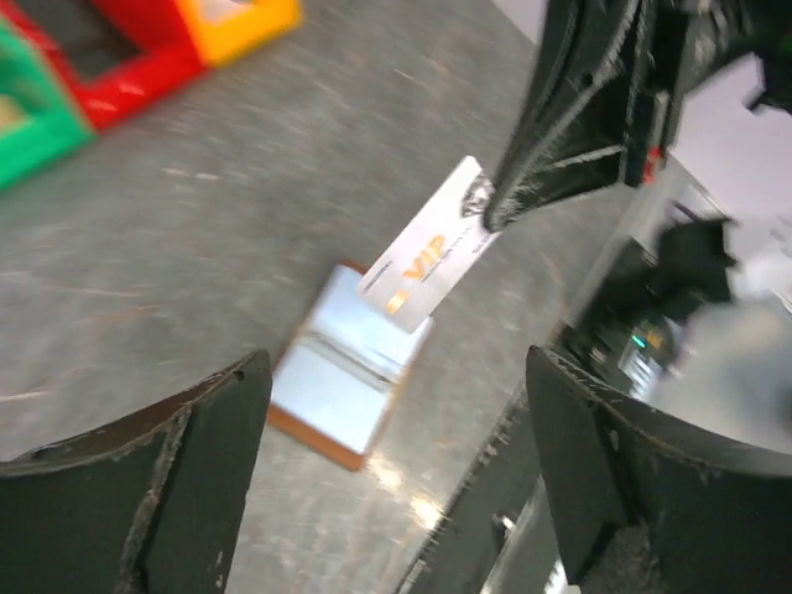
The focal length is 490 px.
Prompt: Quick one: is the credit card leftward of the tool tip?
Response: no

